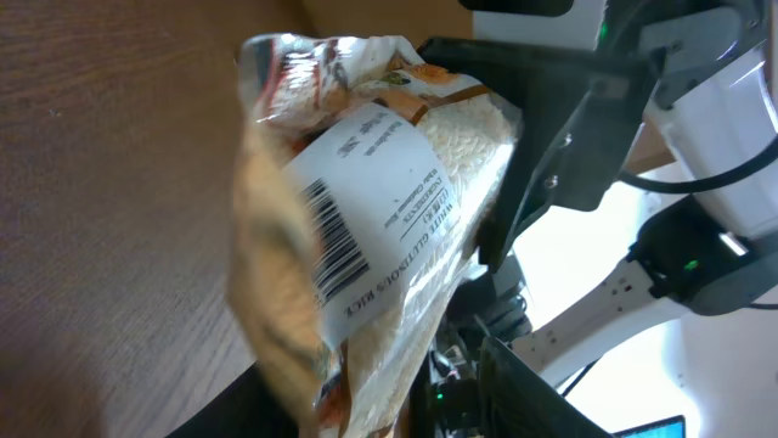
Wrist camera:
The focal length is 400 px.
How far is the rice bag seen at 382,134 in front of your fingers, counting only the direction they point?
approx. 28 millimeters
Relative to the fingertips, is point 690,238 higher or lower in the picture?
higher
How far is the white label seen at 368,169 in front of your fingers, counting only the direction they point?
approx. 16 millimeters
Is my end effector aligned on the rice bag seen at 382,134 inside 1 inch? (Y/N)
N
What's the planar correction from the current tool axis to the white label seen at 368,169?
left by 4 millimeters, up by 42 millimeters
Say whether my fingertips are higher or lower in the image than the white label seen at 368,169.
lower
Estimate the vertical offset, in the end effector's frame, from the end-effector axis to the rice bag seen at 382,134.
up by 48 millimeters
